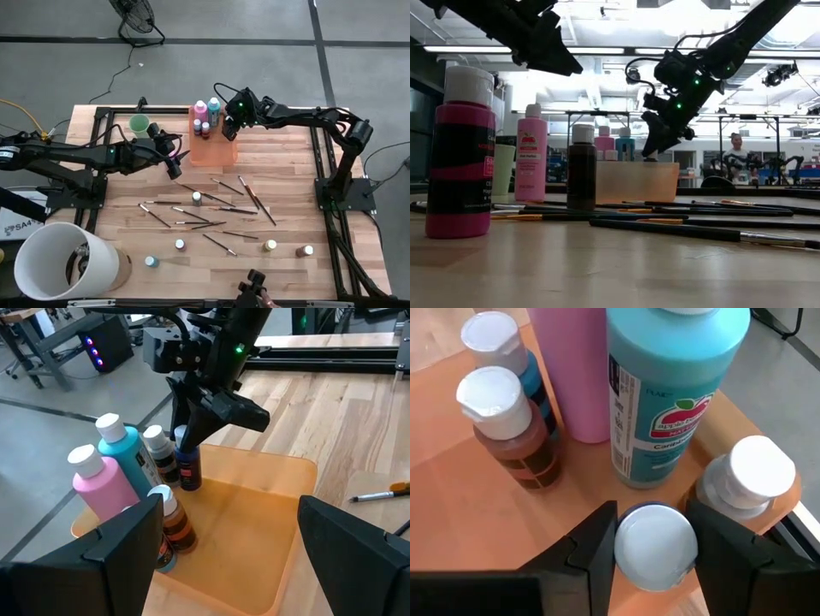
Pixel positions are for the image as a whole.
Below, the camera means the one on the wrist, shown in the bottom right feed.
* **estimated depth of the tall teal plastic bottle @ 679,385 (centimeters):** 10
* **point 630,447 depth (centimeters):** 15
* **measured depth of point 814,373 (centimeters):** 134
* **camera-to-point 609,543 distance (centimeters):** 8
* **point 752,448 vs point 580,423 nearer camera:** point 752,448
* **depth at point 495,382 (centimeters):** 12
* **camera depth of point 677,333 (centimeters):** 8
